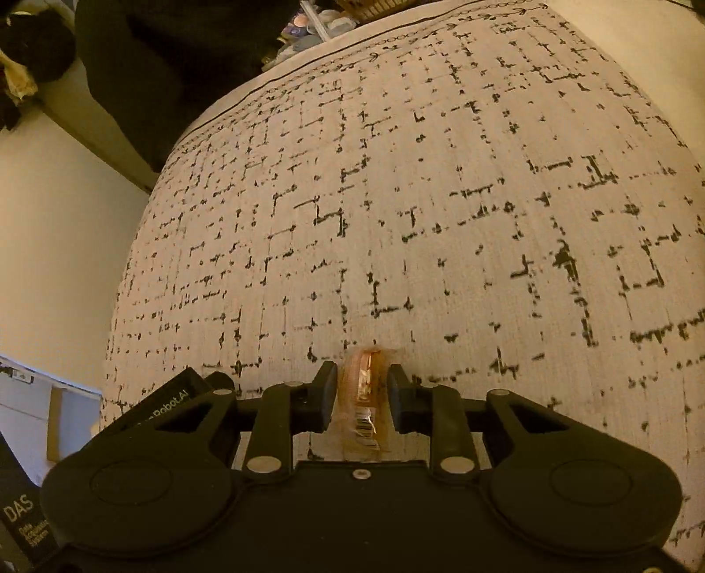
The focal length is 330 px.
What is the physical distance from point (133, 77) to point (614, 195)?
0.60 m

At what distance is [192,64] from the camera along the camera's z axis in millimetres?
356

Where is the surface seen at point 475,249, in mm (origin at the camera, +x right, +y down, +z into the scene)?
(58, -21, 159)

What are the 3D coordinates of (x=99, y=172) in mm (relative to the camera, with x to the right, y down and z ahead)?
(-1137, -512, 1022)

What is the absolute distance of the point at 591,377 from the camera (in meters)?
0.11

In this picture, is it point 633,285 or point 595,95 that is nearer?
point 633,285

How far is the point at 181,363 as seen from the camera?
24.7cm

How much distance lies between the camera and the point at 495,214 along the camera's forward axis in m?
0.16

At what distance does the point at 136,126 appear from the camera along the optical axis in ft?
1.42

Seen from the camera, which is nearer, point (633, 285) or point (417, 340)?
point (633, 285)

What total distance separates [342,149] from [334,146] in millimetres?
10

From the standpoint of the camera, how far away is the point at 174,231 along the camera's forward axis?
33.2 cm

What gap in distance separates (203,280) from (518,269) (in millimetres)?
248

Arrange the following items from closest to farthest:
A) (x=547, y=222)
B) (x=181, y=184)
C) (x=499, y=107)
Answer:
(x=547, y=222) → (x=499, y=107) → (x=181, y=184)

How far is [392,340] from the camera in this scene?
0.548 ft

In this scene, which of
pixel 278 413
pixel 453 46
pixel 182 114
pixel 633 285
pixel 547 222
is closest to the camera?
pixel 278 413

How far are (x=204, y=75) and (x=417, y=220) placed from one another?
0.44 metres

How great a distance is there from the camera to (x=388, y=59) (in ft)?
0.89

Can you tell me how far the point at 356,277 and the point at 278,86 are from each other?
0.31 meters

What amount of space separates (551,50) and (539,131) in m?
0.11

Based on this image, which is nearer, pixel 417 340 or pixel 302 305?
pixel 417 340

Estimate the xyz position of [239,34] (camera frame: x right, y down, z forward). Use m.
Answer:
(-0.186, -0.389, 0.363)

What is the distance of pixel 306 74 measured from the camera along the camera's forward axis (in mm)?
330
